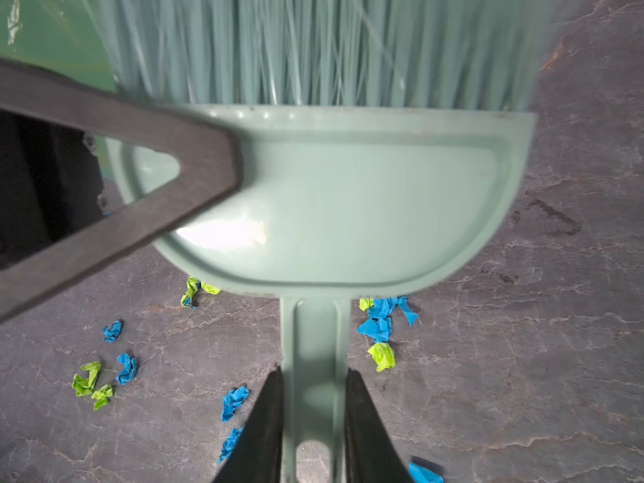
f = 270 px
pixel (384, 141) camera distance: 0.076 metres
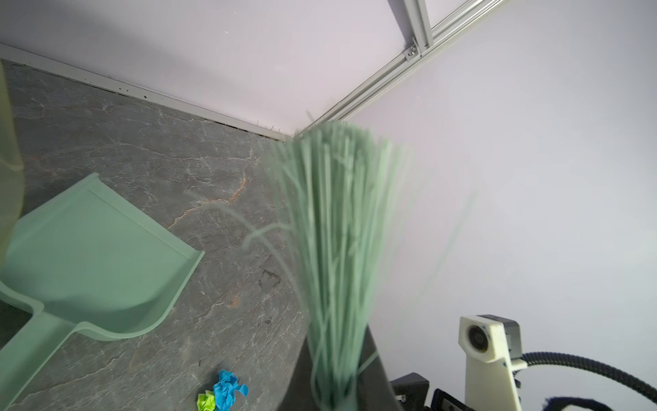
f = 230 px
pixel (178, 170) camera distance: 0.345 metres
